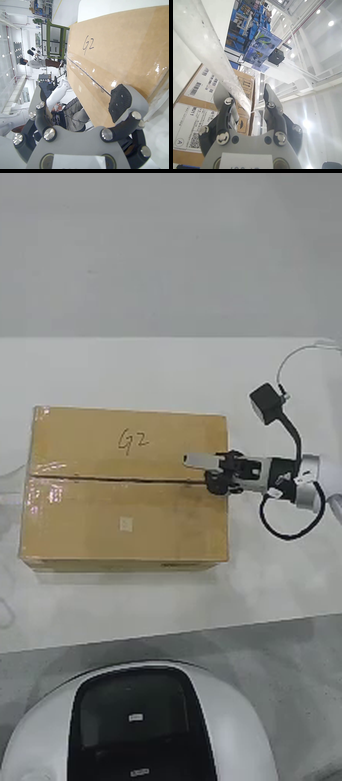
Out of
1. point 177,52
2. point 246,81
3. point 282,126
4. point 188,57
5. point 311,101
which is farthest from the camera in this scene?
point 311,101

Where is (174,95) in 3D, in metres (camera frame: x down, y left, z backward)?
(0.020, 0.151, -0.121)

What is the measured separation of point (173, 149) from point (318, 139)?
5868mm

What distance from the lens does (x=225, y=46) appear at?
312.6 cm

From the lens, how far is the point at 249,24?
250.2 centimetres

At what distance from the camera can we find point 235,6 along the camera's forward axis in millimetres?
2858

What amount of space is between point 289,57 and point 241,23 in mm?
3493

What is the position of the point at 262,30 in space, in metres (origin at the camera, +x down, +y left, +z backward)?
(-1.506, -0.137, -2.109)

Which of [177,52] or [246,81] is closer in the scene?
[177,52]

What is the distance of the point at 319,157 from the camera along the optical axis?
3606mm

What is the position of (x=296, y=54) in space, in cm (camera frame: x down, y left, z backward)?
(-191.4, -246.8, -503.4)

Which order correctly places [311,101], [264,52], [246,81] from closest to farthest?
1. [246,81]
2. [264,52]
3. [311,101]

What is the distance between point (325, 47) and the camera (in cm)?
397.6

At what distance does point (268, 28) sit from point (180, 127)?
5.070 metres

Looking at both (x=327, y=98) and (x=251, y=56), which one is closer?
(x=251, y=56)

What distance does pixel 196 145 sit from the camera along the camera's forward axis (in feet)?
0.404

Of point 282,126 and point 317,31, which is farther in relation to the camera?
point 317,31

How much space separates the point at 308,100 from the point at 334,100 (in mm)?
1409

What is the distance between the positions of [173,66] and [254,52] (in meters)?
2.866

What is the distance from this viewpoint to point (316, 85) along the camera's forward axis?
4.538m

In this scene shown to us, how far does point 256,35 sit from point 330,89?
14.702ft

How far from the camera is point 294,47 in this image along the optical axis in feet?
16.906

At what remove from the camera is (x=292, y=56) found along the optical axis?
5.023 m
